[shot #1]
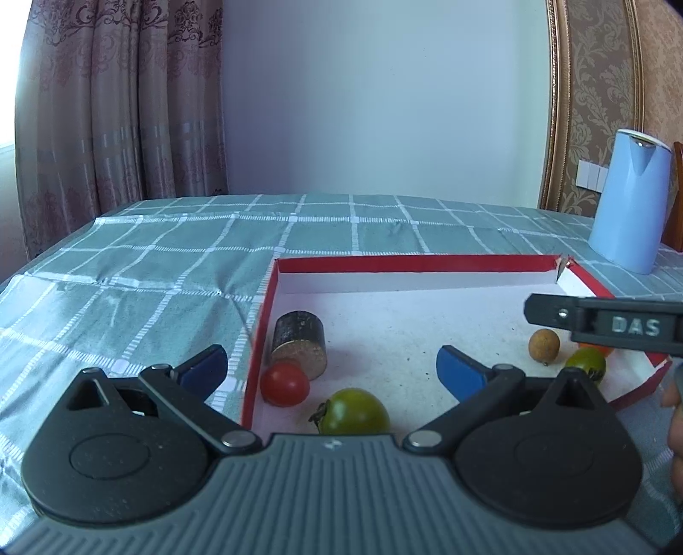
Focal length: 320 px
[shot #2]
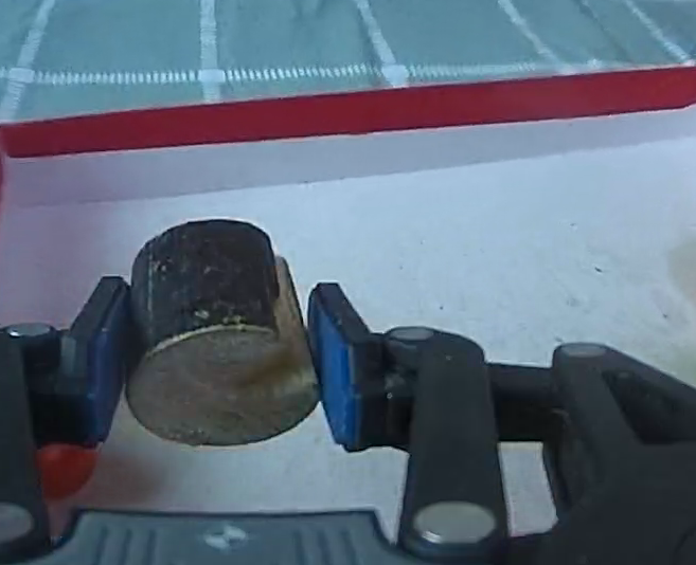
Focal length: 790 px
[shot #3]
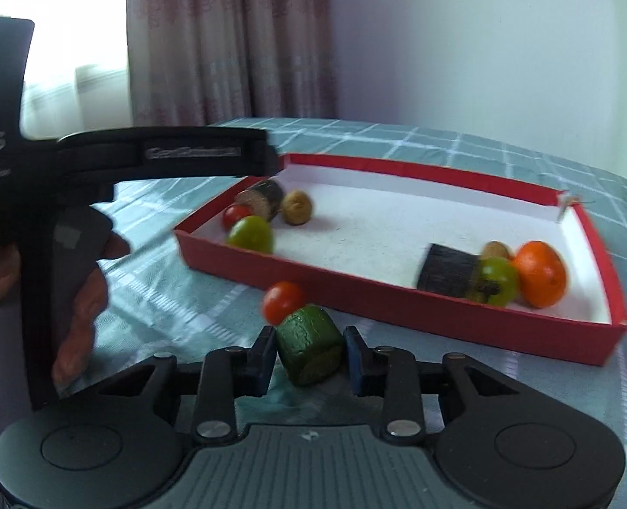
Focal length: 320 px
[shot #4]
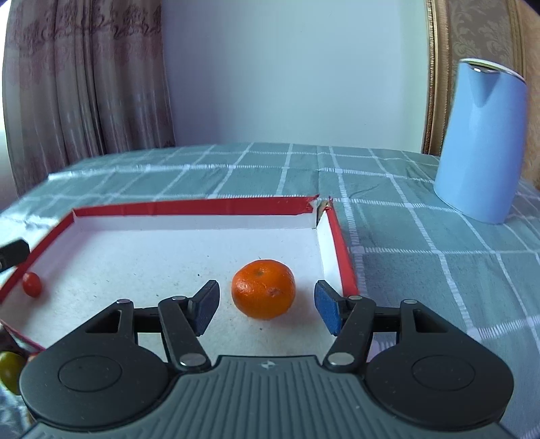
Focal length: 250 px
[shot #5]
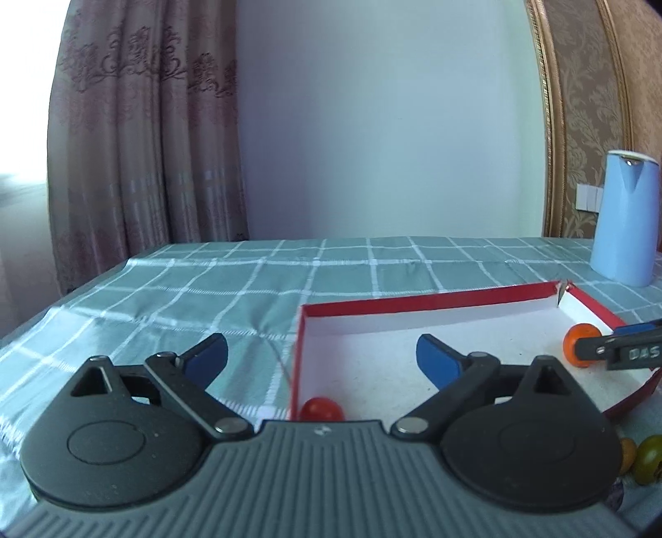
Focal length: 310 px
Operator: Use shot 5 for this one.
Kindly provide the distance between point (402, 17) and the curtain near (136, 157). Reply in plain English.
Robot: It's about 107.5 centimeters.
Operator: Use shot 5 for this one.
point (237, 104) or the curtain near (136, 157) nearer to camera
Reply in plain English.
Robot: The curtain near (136, 157) is the nearer one.
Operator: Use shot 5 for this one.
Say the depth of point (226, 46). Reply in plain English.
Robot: 107.5 centimeters or so.
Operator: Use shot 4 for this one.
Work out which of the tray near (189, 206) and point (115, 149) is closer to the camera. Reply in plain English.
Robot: The tray near (189, 206) sits closer.
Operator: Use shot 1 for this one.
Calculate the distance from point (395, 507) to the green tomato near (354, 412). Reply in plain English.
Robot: approx 10.1 centimeters
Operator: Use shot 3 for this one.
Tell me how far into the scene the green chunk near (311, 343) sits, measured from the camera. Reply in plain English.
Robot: I'd say 12.2 centimeters.
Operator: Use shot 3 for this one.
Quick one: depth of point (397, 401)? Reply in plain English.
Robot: It's about 6.7 centimeters away.
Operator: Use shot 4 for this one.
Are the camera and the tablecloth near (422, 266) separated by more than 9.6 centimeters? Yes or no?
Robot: Yes.
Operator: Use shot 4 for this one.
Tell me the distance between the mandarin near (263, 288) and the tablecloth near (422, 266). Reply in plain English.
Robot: It's about 15.6 centimeters.
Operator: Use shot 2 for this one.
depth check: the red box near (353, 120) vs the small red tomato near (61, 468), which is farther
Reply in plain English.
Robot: The red box, I'd say.
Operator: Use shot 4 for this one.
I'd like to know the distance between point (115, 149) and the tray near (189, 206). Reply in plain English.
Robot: Best guess: 94.3 centimeters.
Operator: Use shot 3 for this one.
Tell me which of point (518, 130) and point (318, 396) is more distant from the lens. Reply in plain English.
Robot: Looks like point (518, 130).
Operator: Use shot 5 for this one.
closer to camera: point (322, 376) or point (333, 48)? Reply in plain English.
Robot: Going with point (322, 376).
